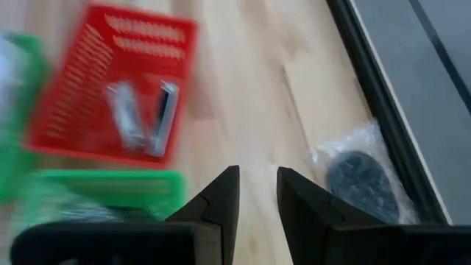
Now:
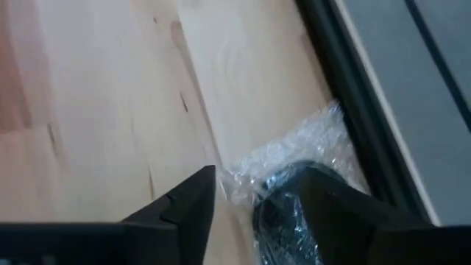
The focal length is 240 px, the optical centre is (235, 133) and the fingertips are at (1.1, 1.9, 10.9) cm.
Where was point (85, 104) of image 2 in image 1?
[237, 108]
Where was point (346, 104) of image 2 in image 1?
[381, 121]
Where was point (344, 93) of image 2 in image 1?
[380, 115]
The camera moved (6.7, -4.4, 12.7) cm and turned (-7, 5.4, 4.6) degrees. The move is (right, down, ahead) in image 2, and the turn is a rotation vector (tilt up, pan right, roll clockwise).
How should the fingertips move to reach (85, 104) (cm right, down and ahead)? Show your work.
In image 1: (237, 108)
Lens distortion: small
With the camera's turn undone = (237, 108) rotated by (7, -5.4, -4.6) degrees = (211, 79)
Disparity in x = 211 − 85 = 126 px
Pixels from centre = 211 − 235 = -24 px
Depth = (focal length × move right − pixels from centre × move ahead) ÷ disparity = (240 × 6.7 − (-24) × 12.7) ÷ 126 = (1608 − (-304.8)) ÷ 126 = 1912.8 ÷ 126 = 15.2 cm
Right of the camera ≈ -9.7 cm
Down from the camera ≈ -1.8 cm
Offset = (right, down, depth) − fingertips = (-9.7, -1.8, 15.2) − (1.1, 1.9, 10.9) = (-10.8, -3.7, 4.3) cm
Between the fingers? no
